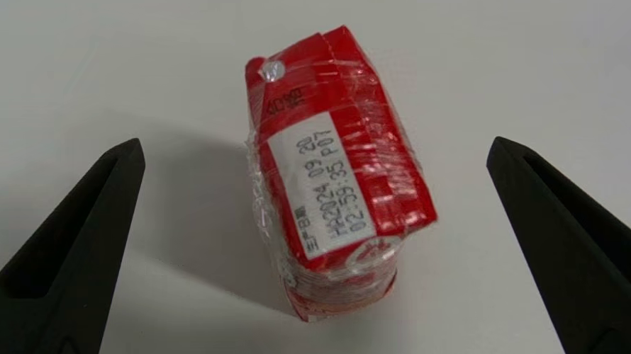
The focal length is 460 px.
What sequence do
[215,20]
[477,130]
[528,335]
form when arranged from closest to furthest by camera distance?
1. [528,335]
2. [477,130]
3. [215,20]

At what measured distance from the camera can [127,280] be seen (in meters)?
0.16

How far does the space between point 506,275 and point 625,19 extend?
135 mm

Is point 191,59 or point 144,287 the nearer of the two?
point 144,287

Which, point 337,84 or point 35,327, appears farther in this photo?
point 337,84

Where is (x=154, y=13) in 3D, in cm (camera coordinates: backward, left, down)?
(-21.3, 7.7, -7.8)

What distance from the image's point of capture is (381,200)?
83mm

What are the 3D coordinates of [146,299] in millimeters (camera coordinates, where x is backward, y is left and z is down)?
(-161, 61, 44)

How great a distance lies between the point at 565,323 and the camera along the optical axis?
0.09 m

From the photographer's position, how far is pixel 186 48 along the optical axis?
0.672 feet

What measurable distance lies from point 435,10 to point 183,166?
0.14 metres

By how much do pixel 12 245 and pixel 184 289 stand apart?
7.1 centimetres

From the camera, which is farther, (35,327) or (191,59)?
(191,59)

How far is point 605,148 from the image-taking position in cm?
18.5

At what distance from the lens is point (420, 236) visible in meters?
0.17

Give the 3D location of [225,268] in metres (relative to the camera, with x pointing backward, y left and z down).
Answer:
(-0.165, 0.033, 0.033)

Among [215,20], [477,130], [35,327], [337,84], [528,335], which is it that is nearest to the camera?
[35,327]

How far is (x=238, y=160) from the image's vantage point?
0.18m

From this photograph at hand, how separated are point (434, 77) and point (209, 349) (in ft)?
0.46

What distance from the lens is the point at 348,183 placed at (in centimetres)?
8.4

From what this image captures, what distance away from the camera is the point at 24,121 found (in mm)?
190

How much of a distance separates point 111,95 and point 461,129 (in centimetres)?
14.9
